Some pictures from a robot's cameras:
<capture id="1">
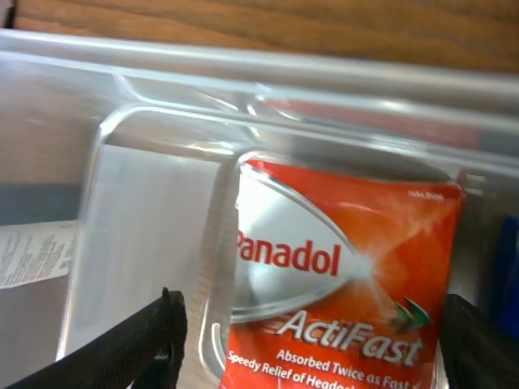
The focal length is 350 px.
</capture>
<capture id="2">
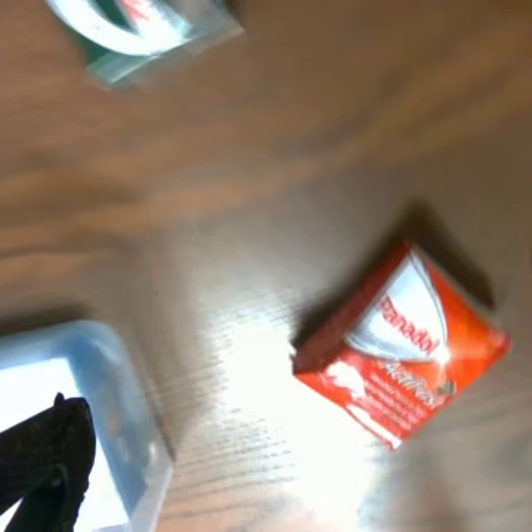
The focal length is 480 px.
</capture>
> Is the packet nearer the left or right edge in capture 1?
Right
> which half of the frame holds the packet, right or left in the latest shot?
Right
